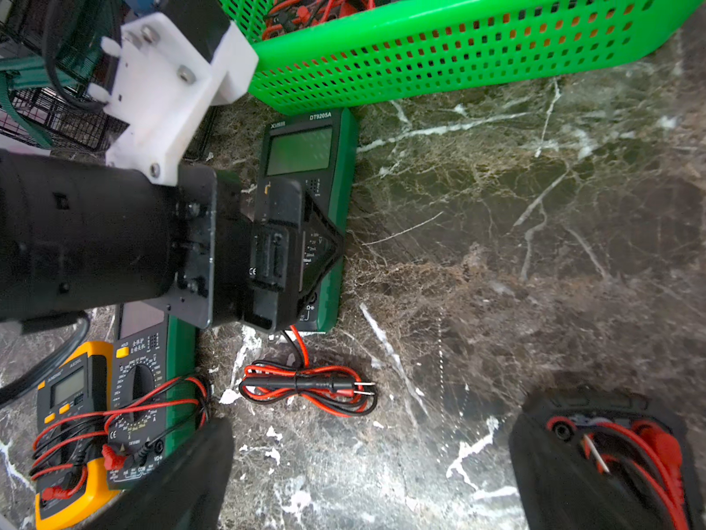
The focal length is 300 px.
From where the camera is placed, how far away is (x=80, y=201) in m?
0.100

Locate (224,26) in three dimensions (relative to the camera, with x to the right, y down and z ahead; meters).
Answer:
(-0.056, -0.097, 0.134)

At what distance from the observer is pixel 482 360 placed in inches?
7.38

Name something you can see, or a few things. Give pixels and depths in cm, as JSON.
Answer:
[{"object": "basket", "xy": [454, 60], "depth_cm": 18.8}, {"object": "marble table", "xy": [546, 229], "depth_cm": 18.5}, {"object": "black meter", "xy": [607, 405], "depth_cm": 13.6}]

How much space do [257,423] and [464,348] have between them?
0.178 m

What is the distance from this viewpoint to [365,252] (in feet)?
0.776

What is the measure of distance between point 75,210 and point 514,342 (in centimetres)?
21.6

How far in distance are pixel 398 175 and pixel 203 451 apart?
20.6cm

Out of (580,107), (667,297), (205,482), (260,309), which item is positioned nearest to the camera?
(205,482)

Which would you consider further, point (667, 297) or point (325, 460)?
point (325, 460)

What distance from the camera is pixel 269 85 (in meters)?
0.238

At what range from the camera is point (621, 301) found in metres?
0.162

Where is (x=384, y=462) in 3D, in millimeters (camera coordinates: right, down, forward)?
(22, 126, 202)

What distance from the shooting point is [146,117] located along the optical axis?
13.1 cm

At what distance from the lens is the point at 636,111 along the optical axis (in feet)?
0.574

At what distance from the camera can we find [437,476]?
0.612ft

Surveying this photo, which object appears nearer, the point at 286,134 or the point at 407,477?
the point at 407,477

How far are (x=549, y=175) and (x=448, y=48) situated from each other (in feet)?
0.325
